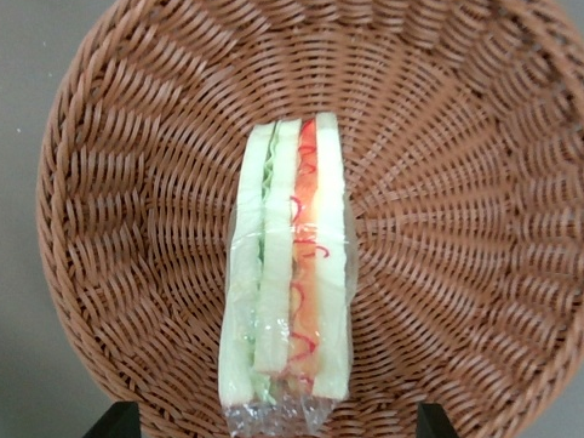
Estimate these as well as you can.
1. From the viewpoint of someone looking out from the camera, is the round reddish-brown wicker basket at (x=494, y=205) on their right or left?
Right
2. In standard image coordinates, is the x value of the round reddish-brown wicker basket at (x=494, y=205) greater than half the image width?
Yes
